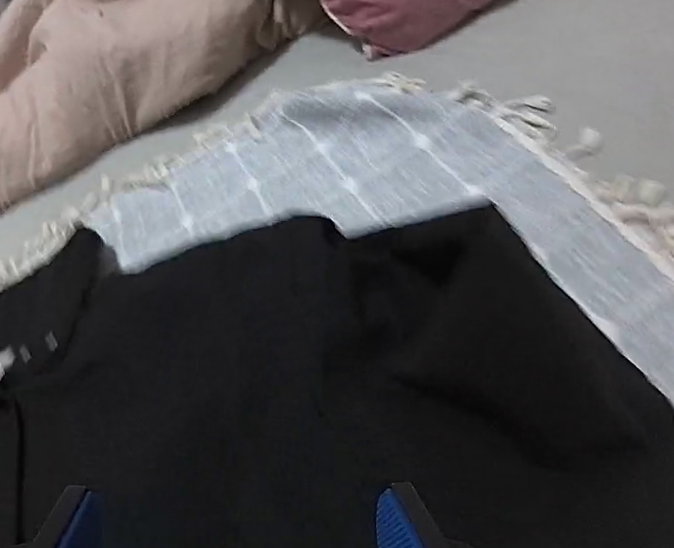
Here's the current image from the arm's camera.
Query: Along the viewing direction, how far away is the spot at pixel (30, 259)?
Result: Around 534 mm.
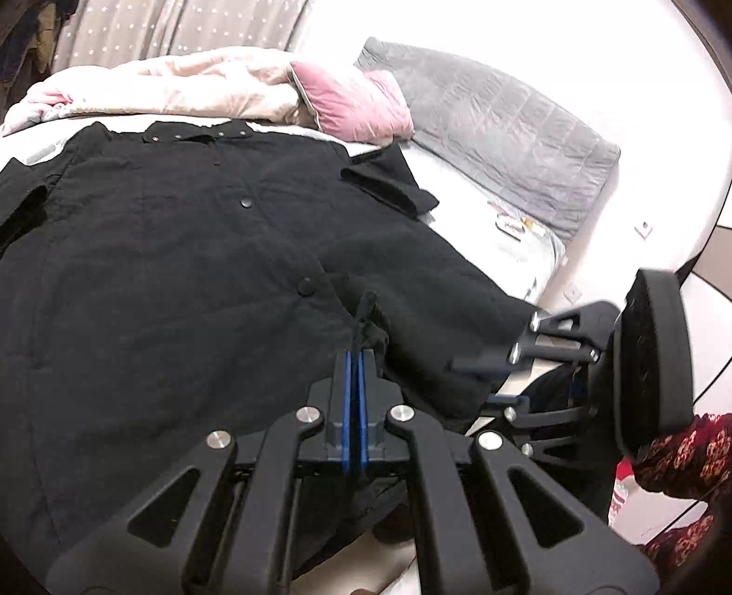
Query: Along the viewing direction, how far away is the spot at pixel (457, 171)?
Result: Around 1293 mm.
